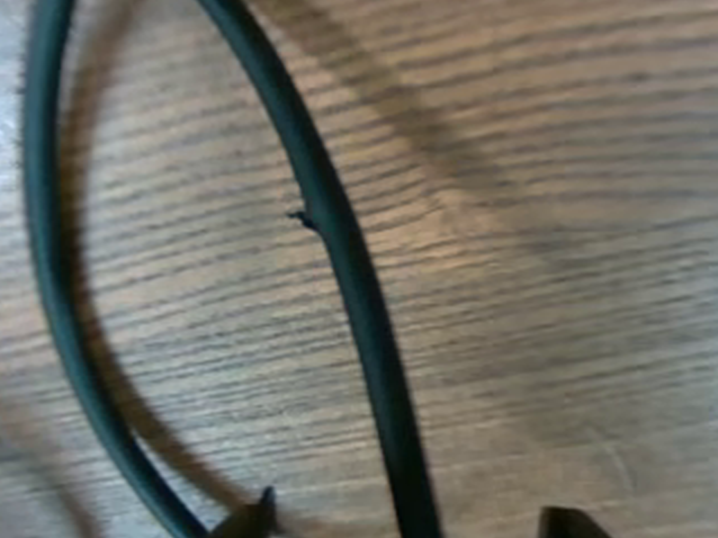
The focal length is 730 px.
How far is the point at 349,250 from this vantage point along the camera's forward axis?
0.128m

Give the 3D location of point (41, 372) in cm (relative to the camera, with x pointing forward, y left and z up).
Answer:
(14.2, 6.0, -2.0)

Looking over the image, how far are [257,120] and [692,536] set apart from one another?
4.75 inches

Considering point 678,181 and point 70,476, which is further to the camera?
point 70,476

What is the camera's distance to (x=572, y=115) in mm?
118

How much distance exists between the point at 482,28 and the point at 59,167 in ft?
0.243

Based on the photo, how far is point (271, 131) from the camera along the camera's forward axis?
0.401ft

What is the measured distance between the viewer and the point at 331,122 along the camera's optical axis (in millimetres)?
121

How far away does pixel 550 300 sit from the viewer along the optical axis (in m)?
0.130

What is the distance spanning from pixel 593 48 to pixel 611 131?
14 millimetres

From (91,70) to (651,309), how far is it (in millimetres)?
104

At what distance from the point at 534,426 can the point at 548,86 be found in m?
0.065

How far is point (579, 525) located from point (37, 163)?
0.102 meters

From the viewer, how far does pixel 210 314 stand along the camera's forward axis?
0.444ft

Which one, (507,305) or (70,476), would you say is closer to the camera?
(507,305)

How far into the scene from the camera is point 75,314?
137 millimetres

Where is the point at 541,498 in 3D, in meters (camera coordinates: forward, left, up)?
(0.146, -0.037, -0.047)

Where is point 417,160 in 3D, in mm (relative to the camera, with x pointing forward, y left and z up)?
(122, -10, 18)

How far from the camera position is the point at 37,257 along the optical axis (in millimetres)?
132

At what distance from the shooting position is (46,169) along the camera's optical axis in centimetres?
12.6

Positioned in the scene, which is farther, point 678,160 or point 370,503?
point 370,503
